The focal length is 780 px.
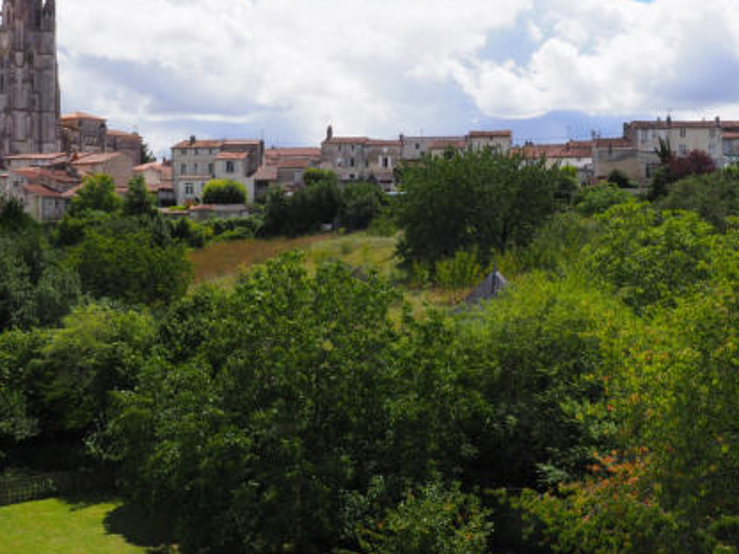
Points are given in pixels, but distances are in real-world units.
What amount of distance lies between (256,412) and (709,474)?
29.8 ft

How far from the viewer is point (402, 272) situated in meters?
47.0

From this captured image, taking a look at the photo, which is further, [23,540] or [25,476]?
[25,476]

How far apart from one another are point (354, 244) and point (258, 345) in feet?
133

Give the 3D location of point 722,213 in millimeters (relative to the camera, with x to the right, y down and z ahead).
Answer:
(20010, -3653, 45600)

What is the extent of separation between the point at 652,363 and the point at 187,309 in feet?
53.1

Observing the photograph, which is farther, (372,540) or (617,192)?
(617,192)

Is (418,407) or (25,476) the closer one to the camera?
(418,407)

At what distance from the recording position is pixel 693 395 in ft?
43.9

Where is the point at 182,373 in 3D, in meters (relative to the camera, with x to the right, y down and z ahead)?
(-4.54, 2.33, 18.84)

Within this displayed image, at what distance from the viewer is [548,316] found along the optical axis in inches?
805

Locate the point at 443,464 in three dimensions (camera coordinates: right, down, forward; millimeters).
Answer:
(1683, 4322, 18625)

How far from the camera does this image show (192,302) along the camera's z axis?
86.9ft

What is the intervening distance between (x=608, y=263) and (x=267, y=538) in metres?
15.4

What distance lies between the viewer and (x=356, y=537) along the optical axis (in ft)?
57.0

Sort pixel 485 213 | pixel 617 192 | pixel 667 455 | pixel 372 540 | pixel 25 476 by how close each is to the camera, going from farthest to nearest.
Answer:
pixel 617 192 → pixel 485 213 → pixel 25 476 → pixel 372 540 → pixel 667 455

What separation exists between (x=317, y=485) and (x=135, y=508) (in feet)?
34.2

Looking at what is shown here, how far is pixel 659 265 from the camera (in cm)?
2463

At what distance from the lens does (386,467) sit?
18200 millimetres

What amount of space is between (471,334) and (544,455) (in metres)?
3.59

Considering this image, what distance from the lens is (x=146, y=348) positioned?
2588cm

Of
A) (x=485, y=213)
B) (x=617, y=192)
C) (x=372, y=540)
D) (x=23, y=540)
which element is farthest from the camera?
(x=617, y=192)

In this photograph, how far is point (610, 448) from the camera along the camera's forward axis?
17.1m
